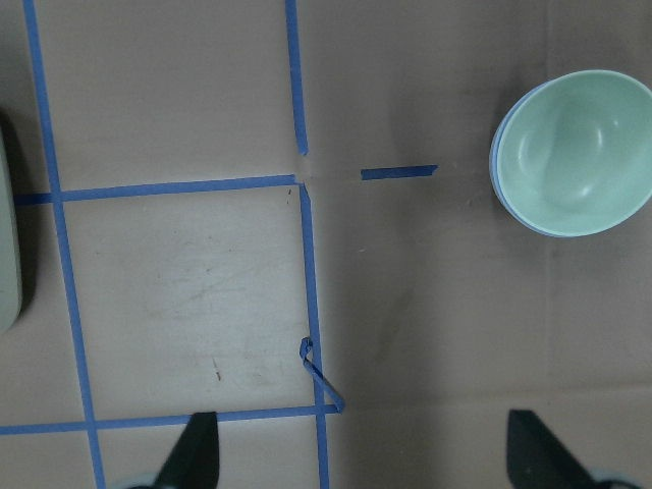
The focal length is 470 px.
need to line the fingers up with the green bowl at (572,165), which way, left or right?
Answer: The green bowl at (572,165)? right.
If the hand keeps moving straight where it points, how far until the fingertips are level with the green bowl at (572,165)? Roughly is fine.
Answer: Roughly 0.29 metres ahead of the tips.
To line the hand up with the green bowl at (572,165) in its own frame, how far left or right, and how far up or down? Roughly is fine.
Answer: The gripper should go 0.22 metres to the right and 0.10 metres up.
